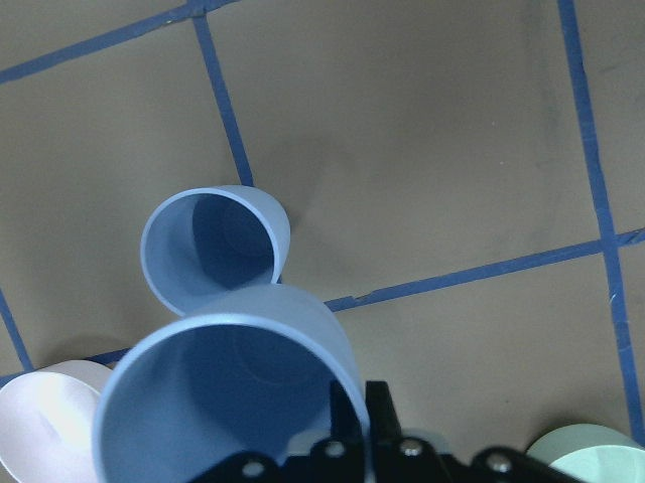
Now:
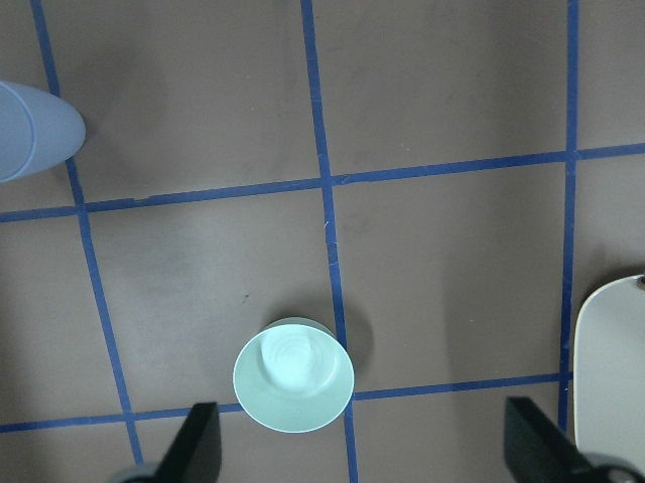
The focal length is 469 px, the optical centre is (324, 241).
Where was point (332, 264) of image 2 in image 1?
[622, 349]
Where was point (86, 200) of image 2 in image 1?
hidden
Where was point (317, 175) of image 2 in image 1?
[596, 237]
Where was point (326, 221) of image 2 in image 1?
[611, 295]
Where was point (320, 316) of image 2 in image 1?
[609, 418]
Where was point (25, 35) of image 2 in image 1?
[207, 121]
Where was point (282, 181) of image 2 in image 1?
[547, 251]
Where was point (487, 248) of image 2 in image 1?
out of view
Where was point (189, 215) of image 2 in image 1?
[424, 310]
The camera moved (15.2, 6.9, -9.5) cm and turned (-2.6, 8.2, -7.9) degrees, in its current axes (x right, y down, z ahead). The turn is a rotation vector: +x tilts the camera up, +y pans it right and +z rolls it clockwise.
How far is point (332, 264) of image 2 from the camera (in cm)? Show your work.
Match in image 1: (622, 349)
Lens distortion: small
With the camera's turn undone = (622, 349) rotated by (2.6, -8.2, 7.9) degrees = (518, 352)
Parallax in x = 518 - 332 = 186 px
Pixels from centre = 518 - 324 = 194 px
Depth = (focal length × move right - pixels from centre × move ahead) / parallax = (469 × 15.2 - 194 × (-9.5)) / 186 = (7128.8 - (-1843)) / 186 = 8971.8 / 186 = 48.2 cm
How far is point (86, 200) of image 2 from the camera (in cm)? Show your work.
Match in image 1: hidden, so can't triangulate
Depth by eye ≈ 46.3 cm
